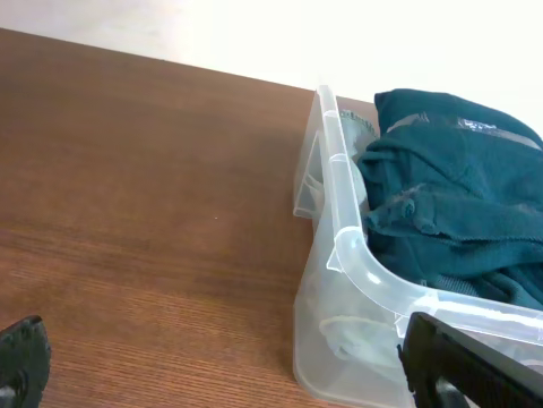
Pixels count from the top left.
1. find the forward offset of the container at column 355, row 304 from the fingertips along the approach axis
(Unit: cm) No need to be exact. Don't use digits.
Five centimetres.
2. Distance between end-effector fingertips and the garment at column 479, row 217, in cm? No need to be exact. Don't use digits.
Eighteen centimetres.
3. Is the gripper lined up with the container to within 5 centimetres?
No.
